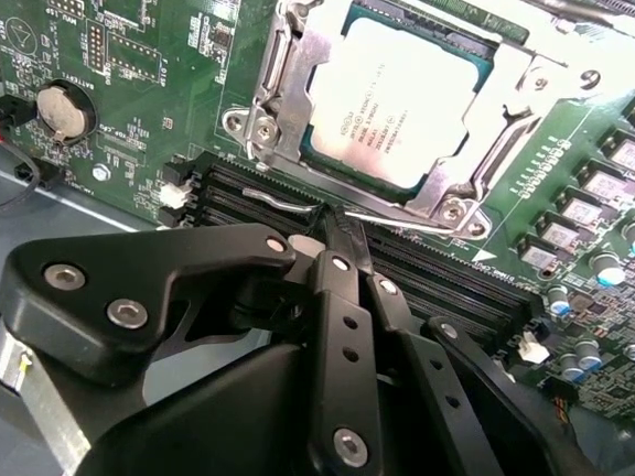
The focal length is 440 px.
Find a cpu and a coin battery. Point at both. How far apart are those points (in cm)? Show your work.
Cpu: at (395, 105), depth ≈ 13.1 cm
Coin battery: at (60, 109), depth ≈ 16.6 cm
Offset across the image ≈ 12.2 cm
Depth offset = 16.6 - 13.1 = 3.5 cm
Straight-line distance = √(offset across the image² + depth offset²) = √(12.2² + 3.5²) = 12.7 cm
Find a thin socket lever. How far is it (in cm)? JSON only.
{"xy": [388, 220], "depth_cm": 16.2}
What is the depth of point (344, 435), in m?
0.07
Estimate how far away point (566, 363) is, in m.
0.18
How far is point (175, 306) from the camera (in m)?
0.10
